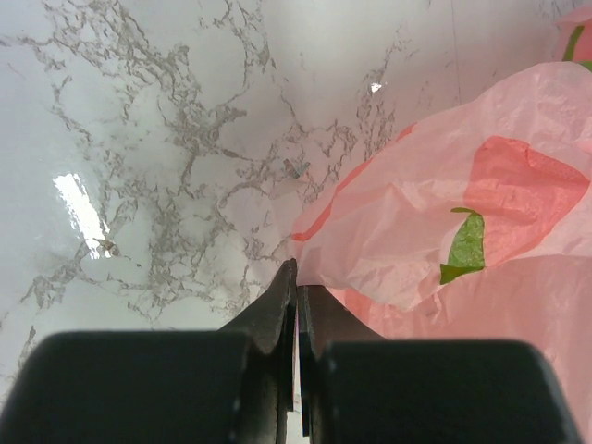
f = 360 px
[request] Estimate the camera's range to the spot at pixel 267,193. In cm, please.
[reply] 17.8cm
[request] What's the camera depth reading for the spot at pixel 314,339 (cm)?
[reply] 7.4cm
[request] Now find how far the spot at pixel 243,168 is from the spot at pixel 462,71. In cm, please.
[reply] 14.0cm
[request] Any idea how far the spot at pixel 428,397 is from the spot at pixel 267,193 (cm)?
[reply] 15.3cm
